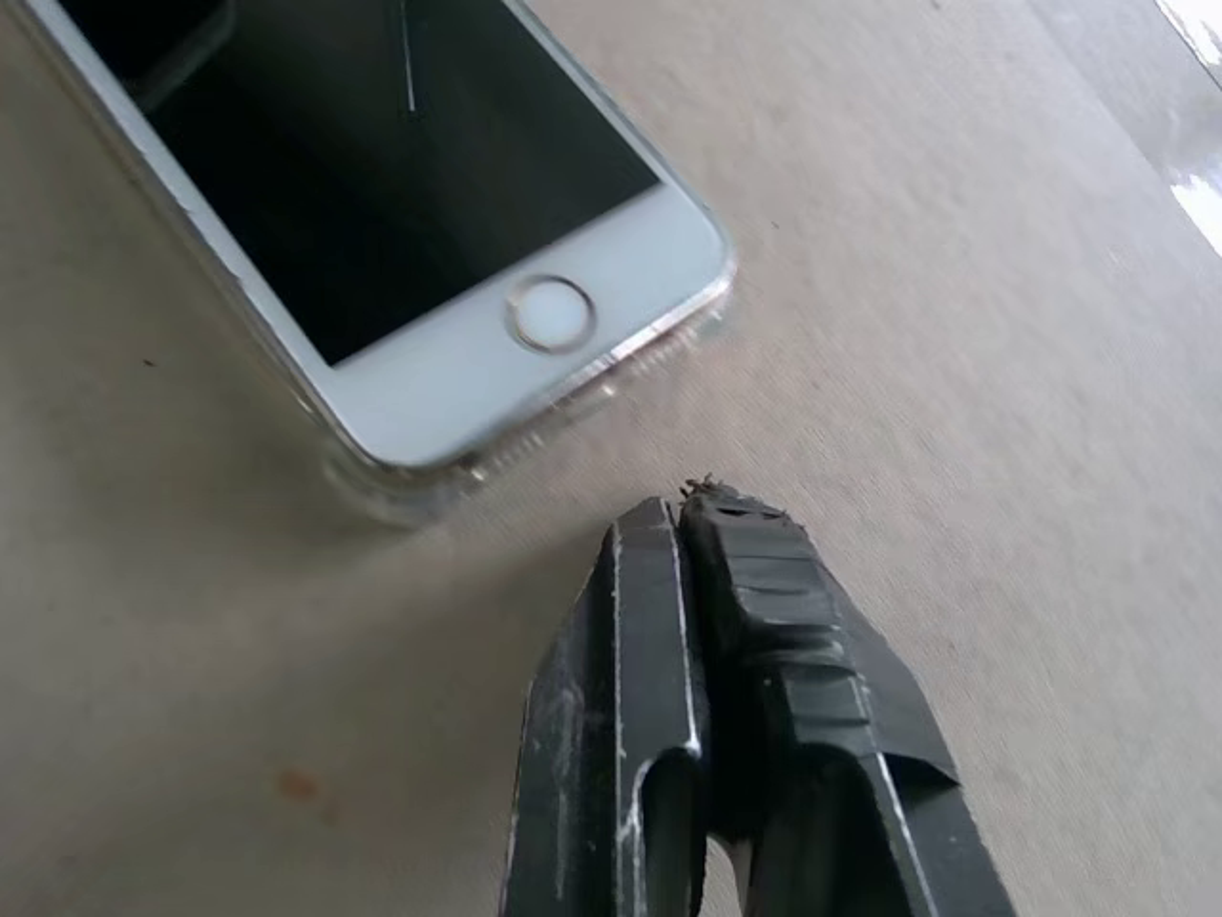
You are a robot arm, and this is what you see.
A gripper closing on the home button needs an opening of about 11 millimeters.
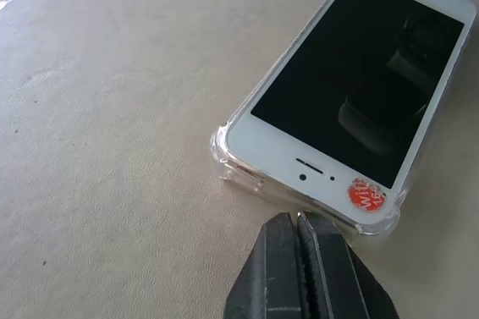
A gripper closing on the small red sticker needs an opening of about 12 millimeters.
